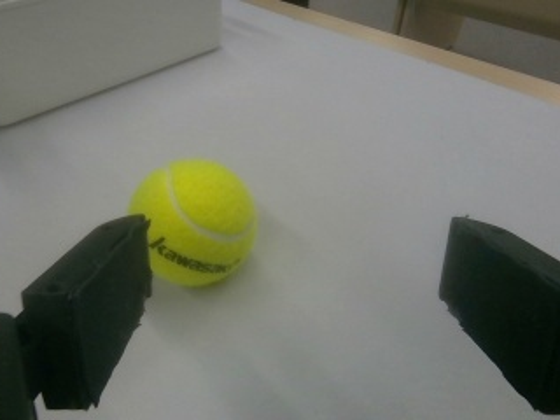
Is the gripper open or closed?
The gripper is open.

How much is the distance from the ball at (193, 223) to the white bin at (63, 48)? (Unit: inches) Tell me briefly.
~10.1 inches

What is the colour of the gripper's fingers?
Dark grey or black

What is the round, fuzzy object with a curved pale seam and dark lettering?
A tennis ball

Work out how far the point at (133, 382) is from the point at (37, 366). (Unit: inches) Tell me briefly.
Straight line: 5.1 inches.

